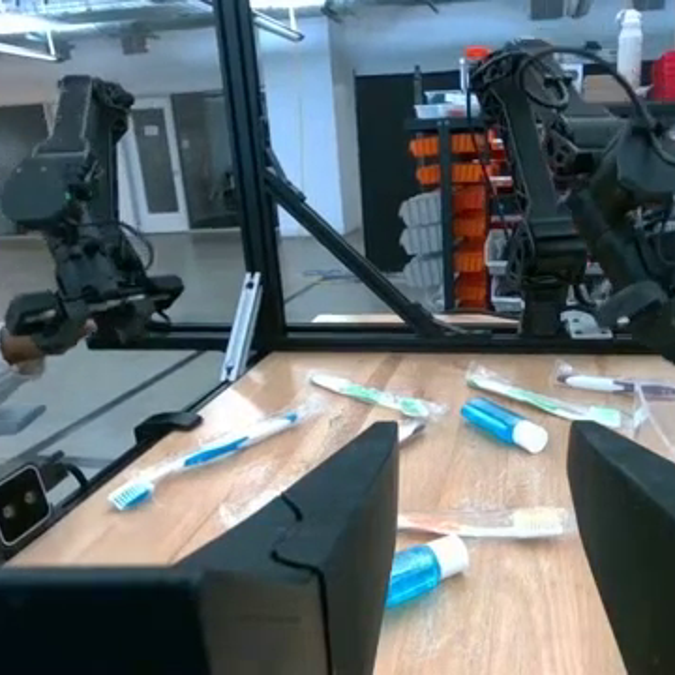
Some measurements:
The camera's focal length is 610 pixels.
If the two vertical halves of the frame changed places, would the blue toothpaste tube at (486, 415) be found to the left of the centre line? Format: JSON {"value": "yes"}
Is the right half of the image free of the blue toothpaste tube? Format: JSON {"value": "no"}
